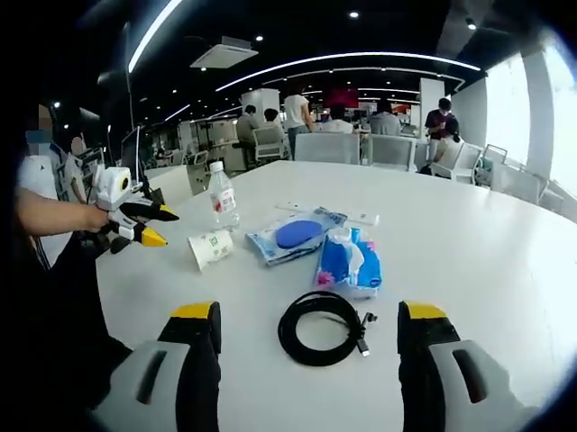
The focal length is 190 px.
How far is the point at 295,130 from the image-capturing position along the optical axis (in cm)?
232.4

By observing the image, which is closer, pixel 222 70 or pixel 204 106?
pixel 222 70

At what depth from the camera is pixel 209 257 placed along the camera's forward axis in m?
0.340

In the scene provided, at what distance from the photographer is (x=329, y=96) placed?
2605 millimetres

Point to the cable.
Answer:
(320,328)

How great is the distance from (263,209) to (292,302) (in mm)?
360

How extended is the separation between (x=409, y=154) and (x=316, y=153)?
908mm

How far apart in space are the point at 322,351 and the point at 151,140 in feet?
22.031

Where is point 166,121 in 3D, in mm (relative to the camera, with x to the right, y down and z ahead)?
(-4385, -3147, 4321)

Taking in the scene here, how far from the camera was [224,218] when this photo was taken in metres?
0.440

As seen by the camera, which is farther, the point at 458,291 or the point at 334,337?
the point at 458,291

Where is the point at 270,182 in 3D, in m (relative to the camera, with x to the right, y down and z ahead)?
(-0.144, -0.168, 0.826)

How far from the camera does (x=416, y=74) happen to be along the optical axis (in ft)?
10.716

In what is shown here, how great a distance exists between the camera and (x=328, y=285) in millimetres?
281

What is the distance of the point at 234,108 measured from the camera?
515.4cm

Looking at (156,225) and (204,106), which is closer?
(156,225)

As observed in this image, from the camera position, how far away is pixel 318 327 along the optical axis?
23.5 centimetres

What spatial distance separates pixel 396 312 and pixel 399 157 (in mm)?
1666
